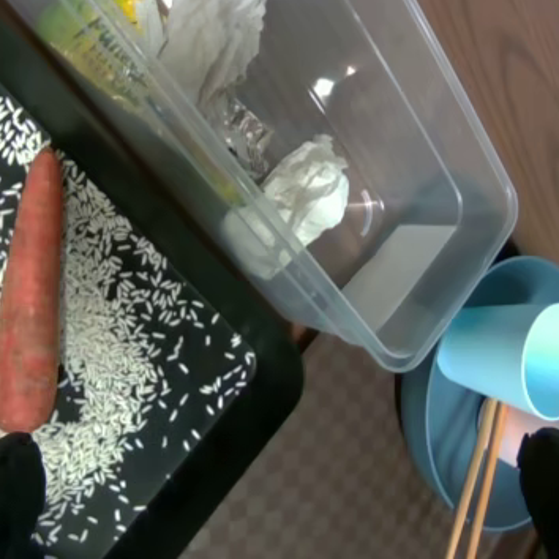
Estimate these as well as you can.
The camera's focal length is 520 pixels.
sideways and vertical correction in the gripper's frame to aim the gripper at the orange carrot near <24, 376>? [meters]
0.111 m to the left / 0.067 m down
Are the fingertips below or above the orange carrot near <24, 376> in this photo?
below
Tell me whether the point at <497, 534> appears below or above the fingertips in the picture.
below
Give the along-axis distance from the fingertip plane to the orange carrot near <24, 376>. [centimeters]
11.1 cm
